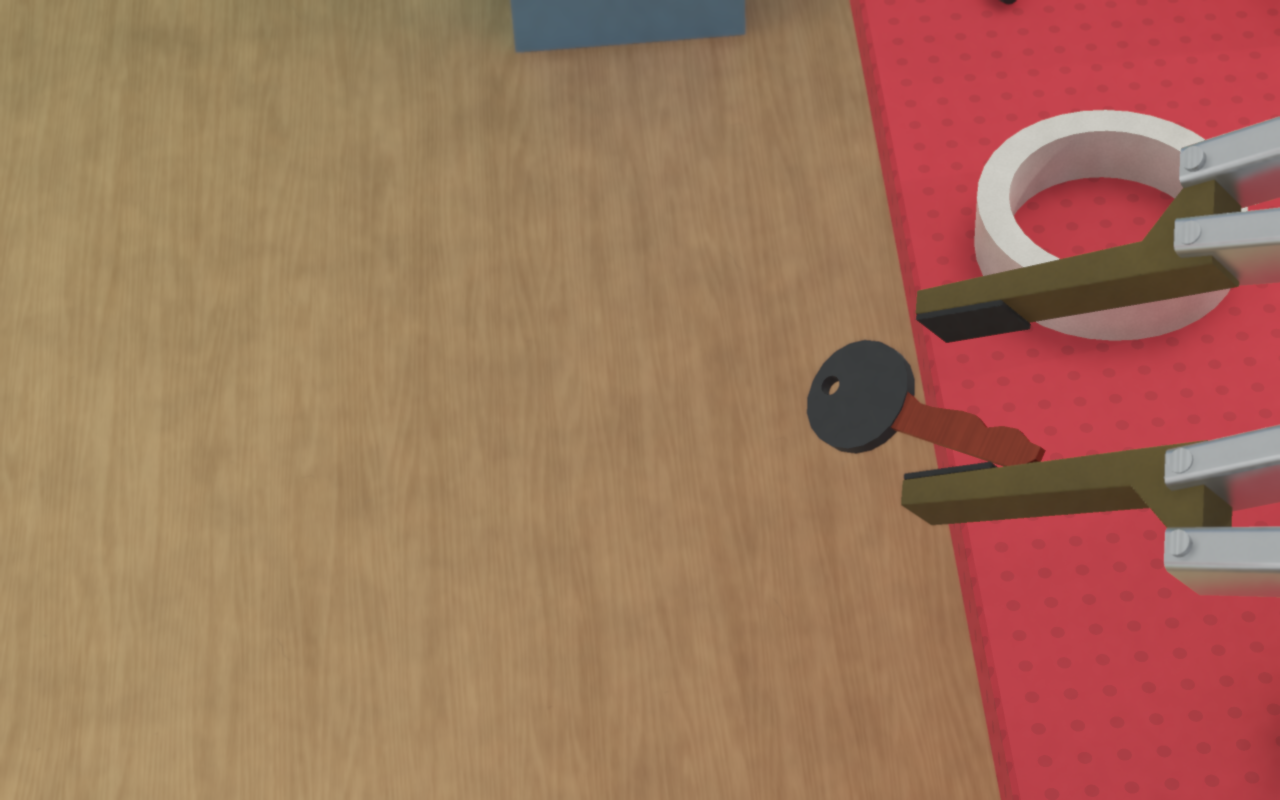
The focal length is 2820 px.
At what distance from the camera does the spot at (x=822, y=626) appear? (Unit: inches) Roughly is fine.

about 81 inches

Which one is closer to the lens, the spot at (x=1202, y=132) or the key at pixel (x=893, y=408), in this image?

the key at pixel (x=893, y=408)

For the log: distance between the spot at (x=1084, y=520) and the key at pixel (x=893, y=408)? (Unit: inches) Roughly is fine.

about 18 inches

Tell me how far it is between the spot at (x=1202, y=132) and the spot at (x=822, y=626). (Unit: inches) Roughly is fine.

about 40 inches

Which sits further from the lens, the spot at (x=281, y=125) or the spot at (x=1011, y=313)?

the spot at (x=281, y=125)

Determine whether the spot at (x=286, y=410) or the spot at (x=1084, y=520) is closer to the camera.

the spot at (x=1084, y=520)

